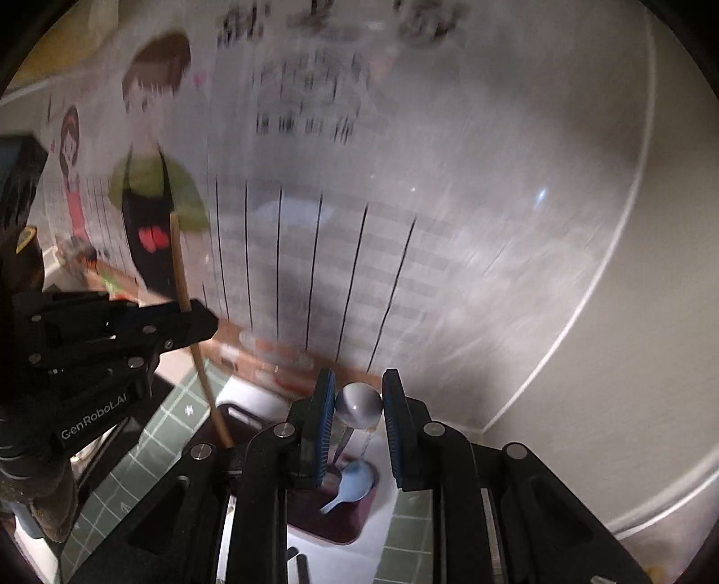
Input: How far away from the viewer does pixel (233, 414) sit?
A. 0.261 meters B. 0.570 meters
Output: A
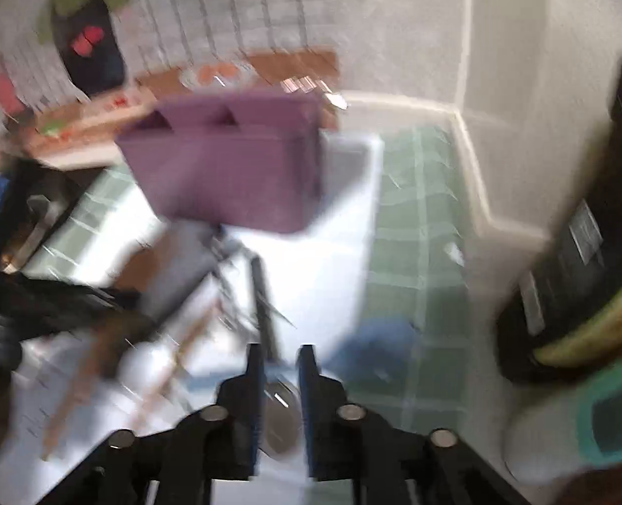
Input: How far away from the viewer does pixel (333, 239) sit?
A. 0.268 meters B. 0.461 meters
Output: A
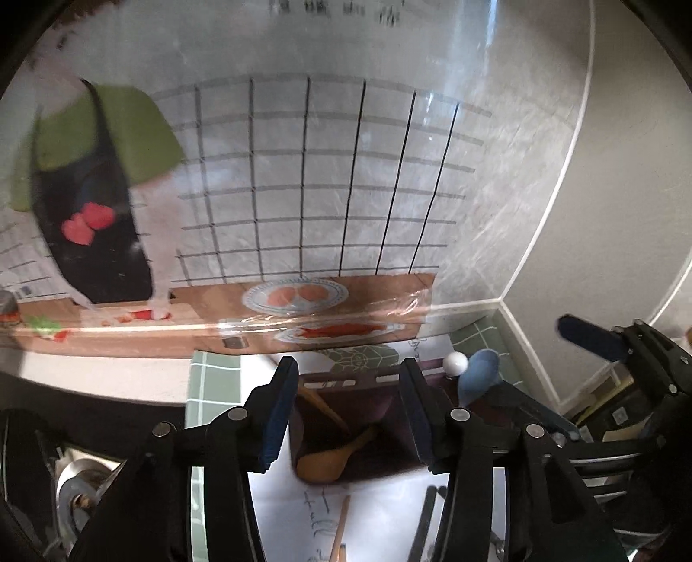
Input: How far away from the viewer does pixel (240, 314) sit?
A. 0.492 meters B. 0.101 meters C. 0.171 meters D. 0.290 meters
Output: D
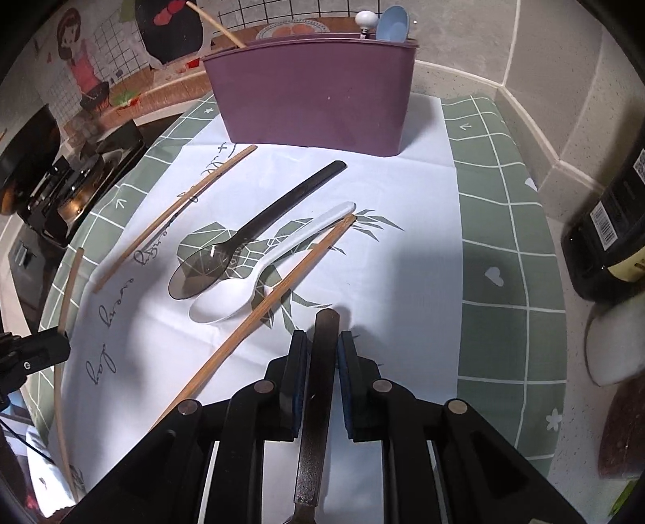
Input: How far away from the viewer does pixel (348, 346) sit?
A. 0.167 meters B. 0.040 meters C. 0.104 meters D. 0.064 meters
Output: C
